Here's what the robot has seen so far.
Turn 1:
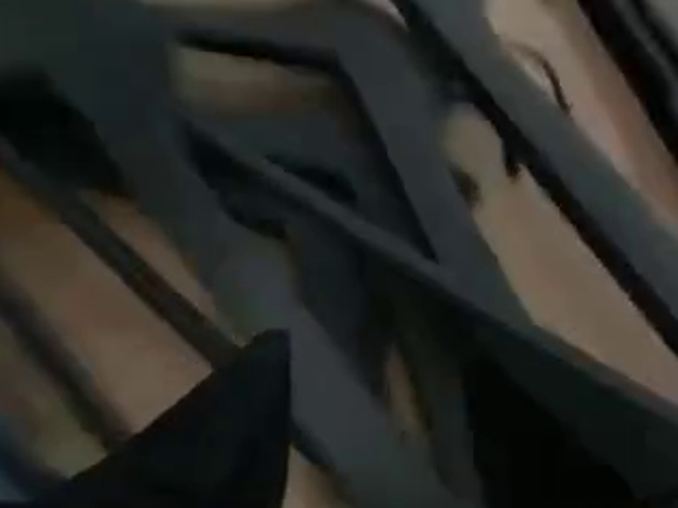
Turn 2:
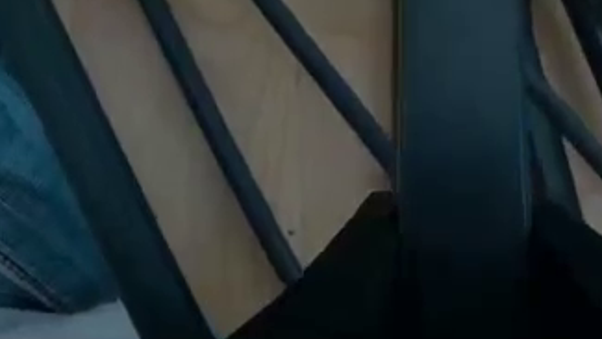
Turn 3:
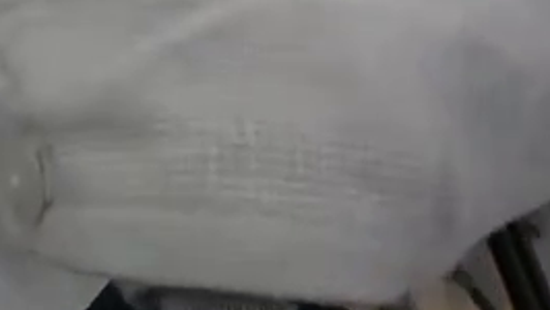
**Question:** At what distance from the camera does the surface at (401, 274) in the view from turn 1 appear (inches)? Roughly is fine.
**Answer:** 9 inches.

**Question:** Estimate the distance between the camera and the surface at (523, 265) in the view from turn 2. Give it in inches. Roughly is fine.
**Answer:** 3 inches.

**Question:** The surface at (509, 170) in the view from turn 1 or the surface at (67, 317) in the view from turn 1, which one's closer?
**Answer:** The surface at (67, 317) in the view from turn 1.

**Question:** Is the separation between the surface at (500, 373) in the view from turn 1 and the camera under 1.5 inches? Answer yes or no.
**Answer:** No.

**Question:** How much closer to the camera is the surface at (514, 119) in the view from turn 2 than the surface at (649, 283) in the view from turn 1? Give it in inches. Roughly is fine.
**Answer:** 5 inches.

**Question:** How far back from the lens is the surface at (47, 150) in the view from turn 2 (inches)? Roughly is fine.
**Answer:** 7 inches.

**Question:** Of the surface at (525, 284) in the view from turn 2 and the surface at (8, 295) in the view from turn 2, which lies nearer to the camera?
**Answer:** The surface at (525, 284) in the view from turn 2.

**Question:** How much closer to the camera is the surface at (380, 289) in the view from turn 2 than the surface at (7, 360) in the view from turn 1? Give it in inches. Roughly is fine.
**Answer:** 6 inches.

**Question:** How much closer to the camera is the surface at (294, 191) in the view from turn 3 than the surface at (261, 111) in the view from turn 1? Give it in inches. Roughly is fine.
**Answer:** 8 inches.

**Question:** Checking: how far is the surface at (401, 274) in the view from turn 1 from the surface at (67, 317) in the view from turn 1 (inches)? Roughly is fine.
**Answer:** 4 inches.

